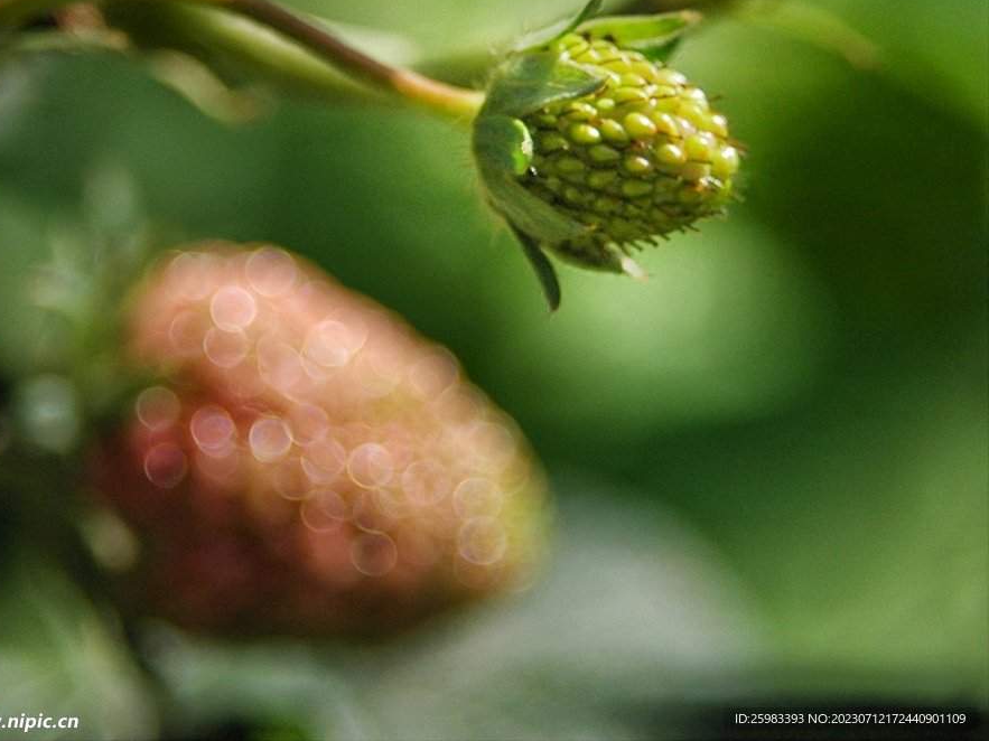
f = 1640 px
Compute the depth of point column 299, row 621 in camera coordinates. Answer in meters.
Roughly 0.126 meters
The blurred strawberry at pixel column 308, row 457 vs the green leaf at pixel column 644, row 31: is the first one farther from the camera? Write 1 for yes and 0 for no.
1
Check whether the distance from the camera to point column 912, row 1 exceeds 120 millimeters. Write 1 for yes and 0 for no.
1
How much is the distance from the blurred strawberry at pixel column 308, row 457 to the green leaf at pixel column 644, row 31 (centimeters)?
Roughly 4.6 centimeters
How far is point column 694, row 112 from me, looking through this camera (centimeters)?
Roughly 9.1 centimeters
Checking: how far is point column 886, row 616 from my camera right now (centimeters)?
Roughly 16.6 centimeters
